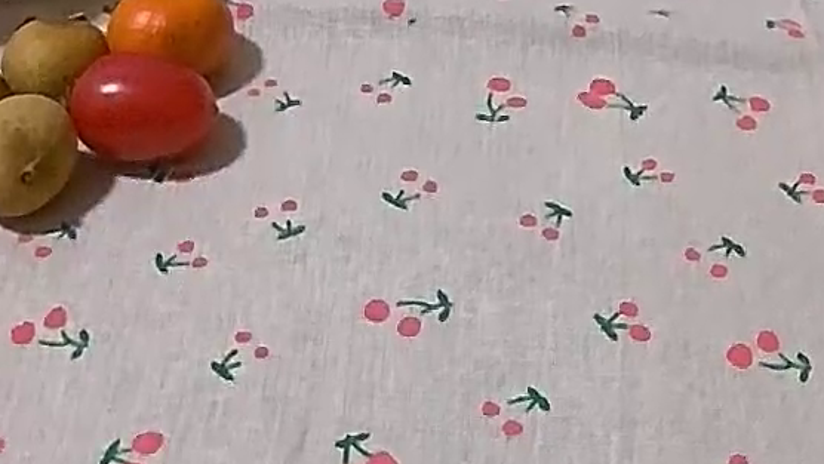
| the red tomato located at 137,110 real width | 0.037 metres |
